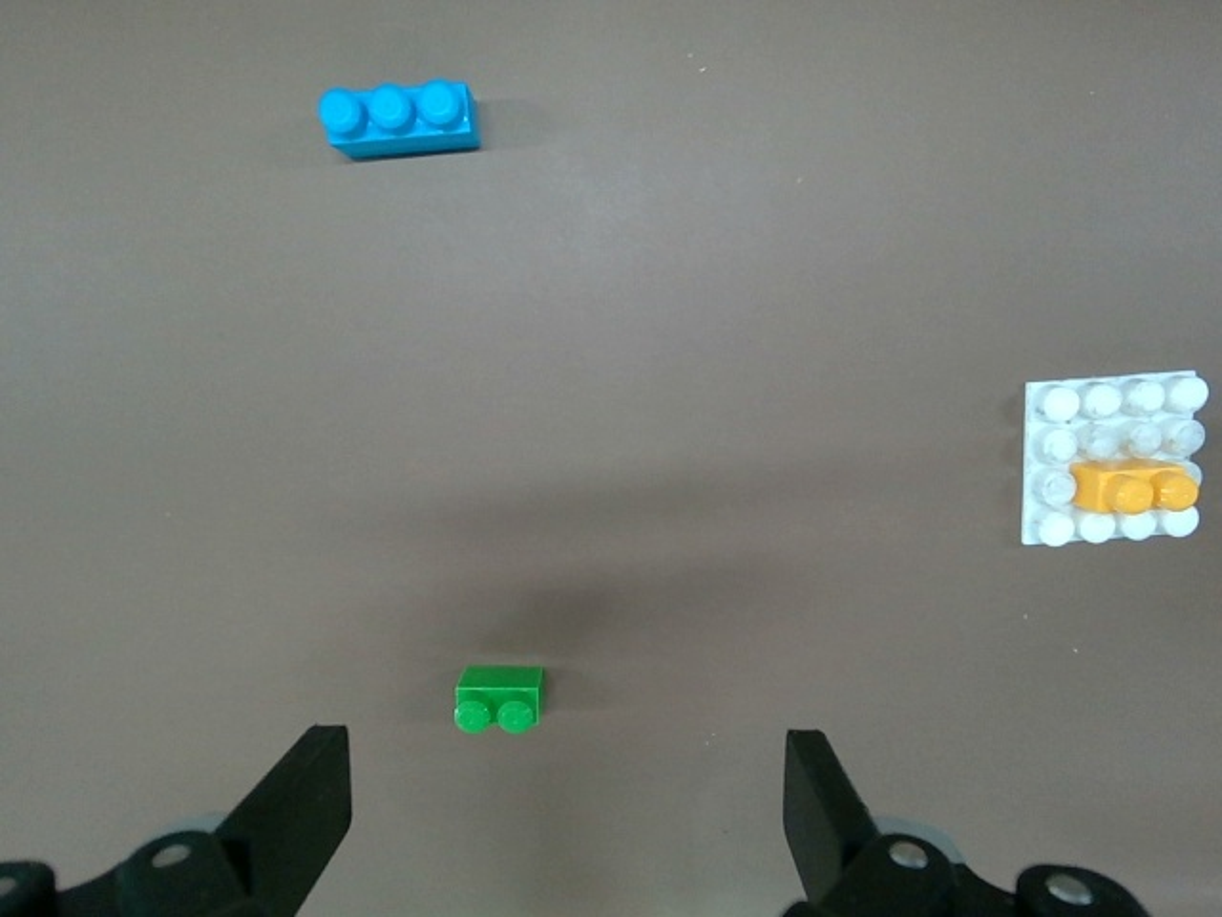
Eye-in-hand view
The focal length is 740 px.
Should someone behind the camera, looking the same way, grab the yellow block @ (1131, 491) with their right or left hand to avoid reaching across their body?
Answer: right
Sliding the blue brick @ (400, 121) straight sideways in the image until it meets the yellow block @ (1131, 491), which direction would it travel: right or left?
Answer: right
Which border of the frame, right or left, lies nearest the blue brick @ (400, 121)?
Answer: left
